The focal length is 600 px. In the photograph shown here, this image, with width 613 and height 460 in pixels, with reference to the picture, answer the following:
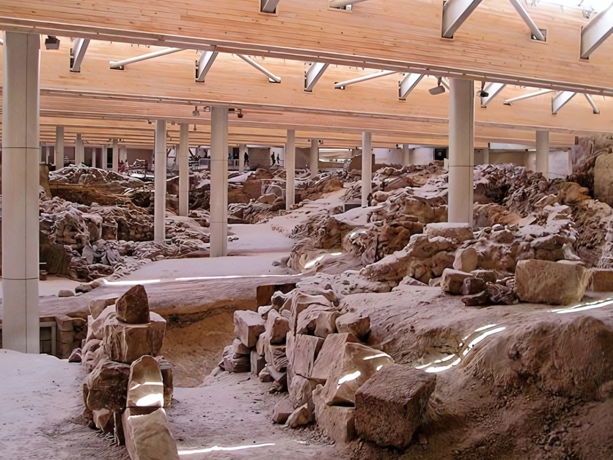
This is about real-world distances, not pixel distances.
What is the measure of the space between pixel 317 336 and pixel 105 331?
2538 millimetres

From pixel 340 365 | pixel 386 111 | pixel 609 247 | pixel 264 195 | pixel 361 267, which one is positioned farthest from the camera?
pixel 264 195

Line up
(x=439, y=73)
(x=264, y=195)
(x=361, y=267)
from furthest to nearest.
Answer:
(x=264, y=195), (x=361, y=267), (x=439, y=73)

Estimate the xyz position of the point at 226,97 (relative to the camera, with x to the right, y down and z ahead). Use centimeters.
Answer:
(-195, -324, 1470)

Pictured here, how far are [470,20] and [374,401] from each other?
8748mm

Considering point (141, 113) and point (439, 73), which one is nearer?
point (439, 73)

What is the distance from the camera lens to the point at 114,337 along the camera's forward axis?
6.67 m

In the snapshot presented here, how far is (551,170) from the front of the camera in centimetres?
4059

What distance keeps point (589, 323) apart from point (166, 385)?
4465mm

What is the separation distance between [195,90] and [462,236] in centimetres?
743

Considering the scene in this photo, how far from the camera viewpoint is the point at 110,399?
621 centimetres

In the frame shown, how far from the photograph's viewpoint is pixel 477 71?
11528 mm

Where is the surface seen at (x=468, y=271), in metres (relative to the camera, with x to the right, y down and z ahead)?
(2.43, 0.63, 9.02)

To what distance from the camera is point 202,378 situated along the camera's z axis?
36.3 ft

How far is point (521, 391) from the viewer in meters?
5.00

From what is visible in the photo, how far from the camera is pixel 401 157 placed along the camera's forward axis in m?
45.4

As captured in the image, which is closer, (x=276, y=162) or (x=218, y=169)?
(x=218, y=169)

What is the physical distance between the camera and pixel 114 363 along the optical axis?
6.35 meters

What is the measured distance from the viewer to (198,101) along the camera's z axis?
14.7 meters

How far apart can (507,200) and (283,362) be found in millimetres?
11107

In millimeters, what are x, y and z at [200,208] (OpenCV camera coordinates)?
(-5602, -1145, 31581)

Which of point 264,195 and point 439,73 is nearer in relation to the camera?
point 439,73

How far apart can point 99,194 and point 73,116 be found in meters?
8.60
